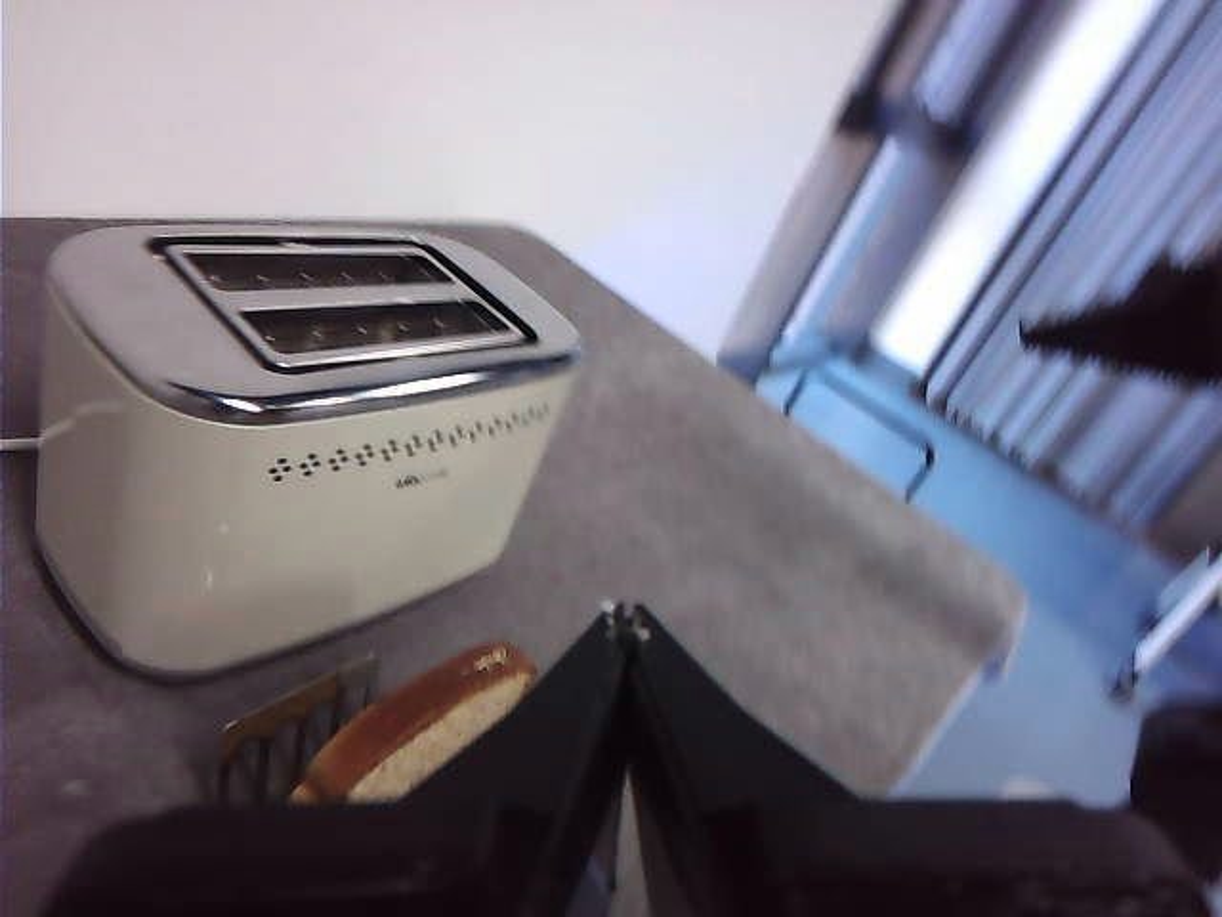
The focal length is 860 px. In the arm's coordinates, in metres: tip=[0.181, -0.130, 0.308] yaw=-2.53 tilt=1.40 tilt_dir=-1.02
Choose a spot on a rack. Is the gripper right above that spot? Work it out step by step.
Rack: pixel (289, 717)
Where the gripper would land: below the picture
Gap right in the picture ≈ -0.077 m
Gap up in the picture ≈ 0.212 m
Picture right, in the arm's axes = (cos(yaw), sin(yaw)) = (cos(-2.53), sin(-2.53)) = (-0.819, -0.574)
Picture up, in the arm's axes = (-sin(yaw), cos(yaw)) = (0.574, -0.819)
Move = gap right * picture right + gap up * picture up = -0.077 * (-0.819, -0.574) + 0.212 * (0.574, -0.819) = (0.185, -0.129) m
New position = tip + move = (0.181, -0.130) + (0.185, -0.129) = (0.366, -0.259) m
Length of the move = sqrt(0.185^2 + (-0.129)^2) = 0.226 m
Lined up (within 0.02 m)? 0.226 >= 0.02, so no
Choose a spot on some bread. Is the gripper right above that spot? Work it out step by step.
Bread: pixel (424, 717)
Where the gripper would land: below the picture
Gap right in the picture ≈ -0.019 m
Gap up in the picture ≈ 0.126 m
Picture right, in the arm's axes = (cos(yaw), sin(yaw)) = (cos(-2.53), sin(-2.53)) = (-0.819, -0.574)
Picture up, in the arm's axes = (-sin(yaw), cos(yaw)) = (0.574, -0.819)
Move = gap right * picture right + gap up * picture up = -0.019 * (-0.819, -0.574) + 0.126 * (0.574, -0.819) = (0.088, -0.092) m
New position = tip + move = (0.181, -0.130) + (0.088, -0.092) = (0.269, -0.222) m
Length of the move = sqrt(0.088^2 + (-0.092)^2) = 0.127 m
Lined up (within 0.02 m)? 0.127 >= 0.02, so no
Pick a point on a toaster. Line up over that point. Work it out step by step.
Toaster: pixel (289, 459)
Where the gripper would land: below the picture
Gap right in the picture ≈ -0.102 m
Gap up in the picture ≈ 0.223 m
Picture right, in the arm's axes = (cos(yaw), sin(yaw)) = (cos(-2.53), sin(-2.53)) = (-0.819, -0.574)
Picture up, in the arm's axes = (-sin(yaw), cos(yaw)) = (0.574, -0.819)
Move = gap right * picture right + gap up * picture up = -0.102 * (-0.819, -0.574) + 0.223 * (0.574, -0.819) = (0.212, -0.124) m
New position = tip + move = (0.181, -0.130) + (0.212, -0.124) = (0.393, -0.254) m
Length of the move = sqrt(0.212^2 + (-0.124)^2) = 0.246 m
Lined up before moving (within 0.02 m)? 0.246 >= 0.02, so no
